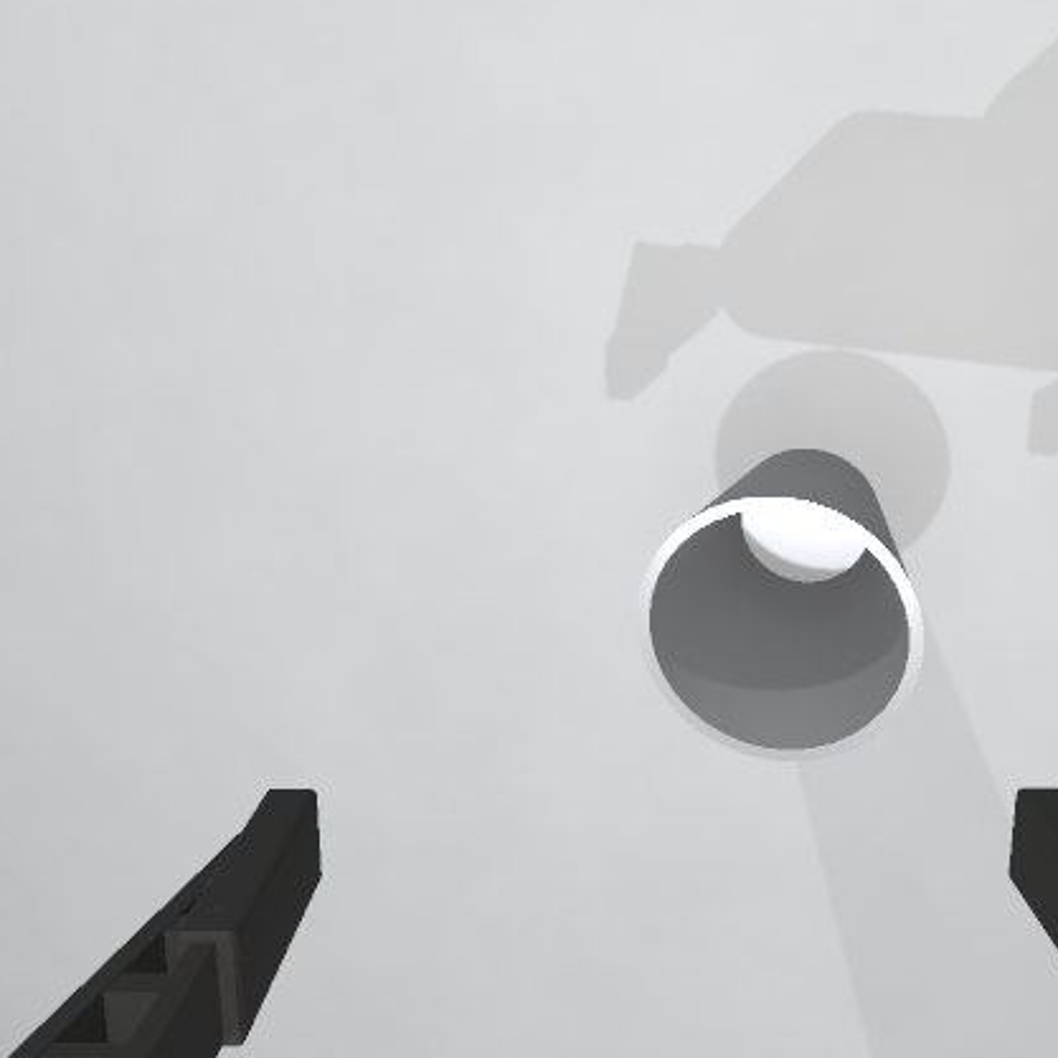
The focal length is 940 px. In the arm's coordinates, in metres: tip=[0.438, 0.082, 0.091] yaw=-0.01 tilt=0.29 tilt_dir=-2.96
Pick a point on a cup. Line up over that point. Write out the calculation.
Cup: pixel (785, 612)
Going straight down, the gripper lands at: (780, 516)
Error right in the image ≈ 0.005 m
Error up in the image ≈ -0.024 m
Image right, in the arm's axes = (cos(yaw), sin(yaw)) = (cos(-0.01), sin(-0.01)) = (1.000, -0.010)
Image up, in the arm's axes = (-sin(yaw), cos(yaw)) = (0.010, 1.000)
Move = error right × image right + error up × image up = 0.005 × (1.000, -0.010) + (-0.024) × (0.010, 1.000) = (0.005, -0.024) m
New position = tip + move = (0.438, 0.082) + (0.005, -0.024) = (0.443, 0.058) m
Length of the move = √(0.005² + (-0.024)²) = 0.025 m
Lined up before moving (within 0.02 m)? 0.025 ≥ 0.02, so no
